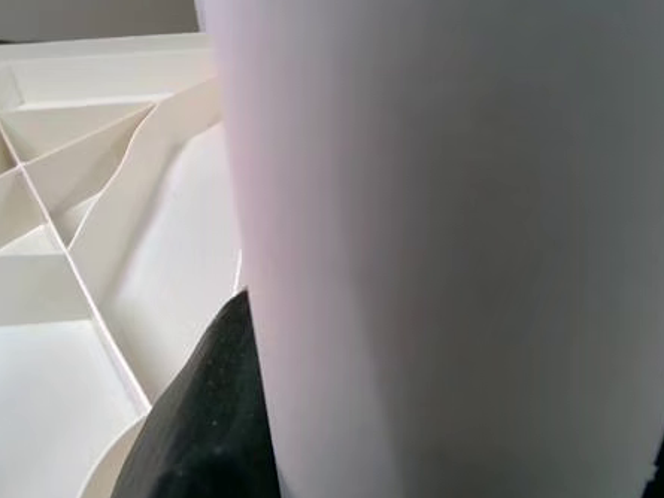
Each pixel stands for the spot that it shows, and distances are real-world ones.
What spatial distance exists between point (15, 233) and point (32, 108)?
0.117m

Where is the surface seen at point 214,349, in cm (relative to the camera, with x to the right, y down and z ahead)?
(-1.3, 1.1, 6.9)

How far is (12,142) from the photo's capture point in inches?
14.64

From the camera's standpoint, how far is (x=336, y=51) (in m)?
0.043

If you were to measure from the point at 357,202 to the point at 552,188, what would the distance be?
15 mm

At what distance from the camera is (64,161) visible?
340 mm

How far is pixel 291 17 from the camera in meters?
0.044

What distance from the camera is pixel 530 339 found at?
0.168ft

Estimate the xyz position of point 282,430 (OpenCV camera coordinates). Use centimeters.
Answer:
(-0.5, 1.7, 5.8)

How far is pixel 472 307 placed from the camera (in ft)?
0.163

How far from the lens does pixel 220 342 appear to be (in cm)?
7.0

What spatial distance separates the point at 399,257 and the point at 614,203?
0.017 metres

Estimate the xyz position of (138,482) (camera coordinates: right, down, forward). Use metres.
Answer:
(-0.018, 0.022, 0.059)

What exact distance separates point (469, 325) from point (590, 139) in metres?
0.018

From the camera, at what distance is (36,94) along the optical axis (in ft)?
1.367

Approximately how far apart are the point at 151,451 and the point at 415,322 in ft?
0.097

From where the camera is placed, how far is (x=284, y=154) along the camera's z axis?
5.0cm

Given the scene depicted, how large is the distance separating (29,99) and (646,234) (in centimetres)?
44.6
